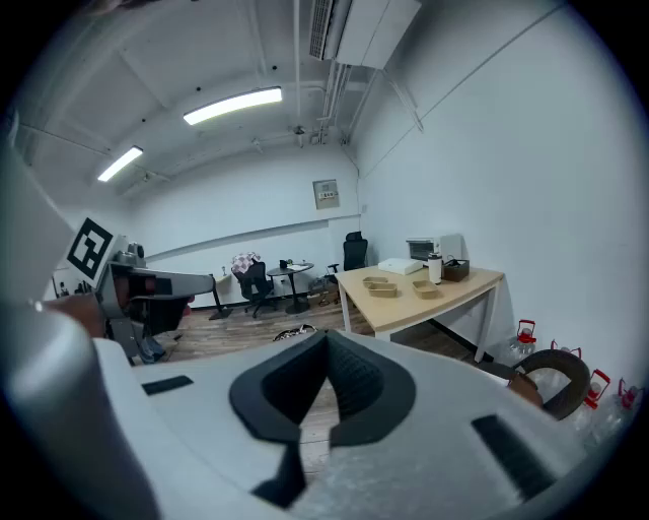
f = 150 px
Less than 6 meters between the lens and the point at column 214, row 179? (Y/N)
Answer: Y.
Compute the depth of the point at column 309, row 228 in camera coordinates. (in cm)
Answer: About 297.8 centimeters.
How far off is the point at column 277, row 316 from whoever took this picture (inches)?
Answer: About 92.5 inches.
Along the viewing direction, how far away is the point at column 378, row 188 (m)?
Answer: About 2.249 meters.
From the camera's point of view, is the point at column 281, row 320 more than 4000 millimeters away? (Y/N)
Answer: N.
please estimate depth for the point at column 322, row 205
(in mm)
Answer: About 2920 millimeters.
